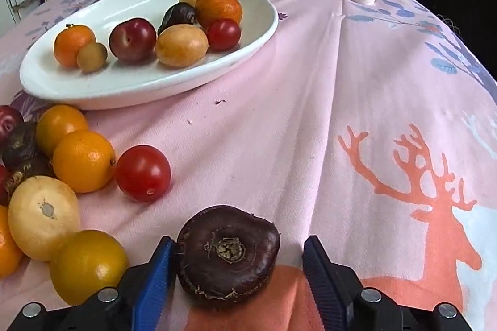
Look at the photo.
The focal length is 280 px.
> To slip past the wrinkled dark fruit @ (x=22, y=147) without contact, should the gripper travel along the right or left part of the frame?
right
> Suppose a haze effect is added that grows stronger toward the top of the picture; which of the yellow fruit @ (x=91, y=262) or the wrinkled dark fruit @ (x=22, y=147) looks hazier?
the wrinkled dark fruit
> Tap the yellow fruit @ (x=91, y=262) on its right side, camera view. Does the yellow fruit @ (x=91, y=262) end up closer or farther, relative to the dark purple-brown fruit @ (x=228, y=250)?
farther
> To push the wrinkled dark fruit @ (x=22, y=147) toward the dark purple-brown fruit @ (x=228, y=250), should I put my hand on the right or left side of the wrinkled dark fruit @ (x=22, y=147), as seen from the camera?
left
